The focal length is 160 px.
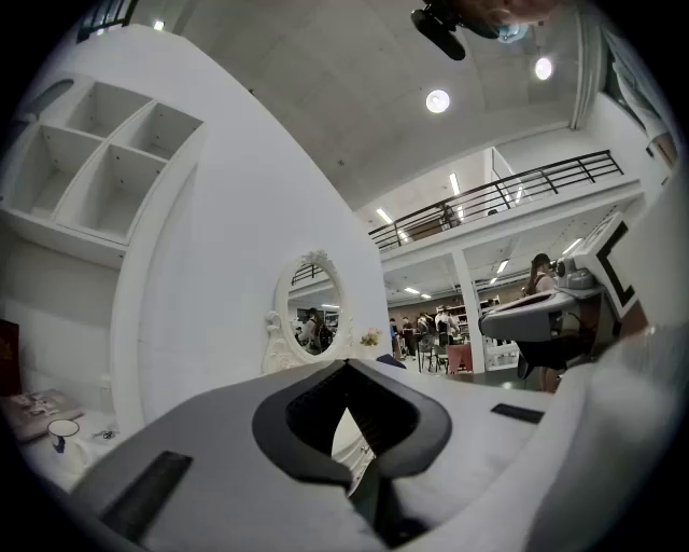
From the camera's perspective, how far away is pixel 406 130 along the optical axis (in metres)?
3.157

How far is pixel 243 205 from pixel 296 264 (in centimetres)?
45.1

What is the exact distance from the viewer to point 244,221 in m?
0.765

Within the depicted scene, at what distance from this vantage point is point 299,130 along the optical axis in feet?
10.827

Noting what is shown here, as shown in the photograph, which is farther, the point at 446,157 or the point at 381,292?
the point at 446,157

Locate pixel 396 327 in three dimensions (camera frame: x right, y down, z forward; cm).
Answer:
(210.0, 205.8, 619.6)

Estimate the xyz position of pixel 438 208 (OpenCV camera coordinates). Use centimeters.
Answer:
(232.9, -166.8, 352.0)

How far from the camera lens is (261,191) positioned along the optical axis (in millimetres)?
877

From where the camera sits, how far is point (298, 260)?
935 mm

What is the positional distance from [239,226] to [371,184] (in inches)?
184.42

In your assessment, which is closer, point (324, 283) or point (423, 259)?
point (324, 283)

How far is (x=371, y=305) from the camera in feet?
5.051

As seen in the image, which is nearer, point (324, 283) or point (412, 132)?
point (324, 283)

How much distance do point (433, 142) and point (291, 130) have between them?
3.728 m

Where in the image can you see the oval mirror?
(317,313)

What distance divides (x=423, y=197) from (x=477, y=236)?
2552 mm

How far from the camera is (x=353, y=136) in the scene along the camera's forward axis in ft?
11.249

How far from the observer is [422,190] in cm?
432.0
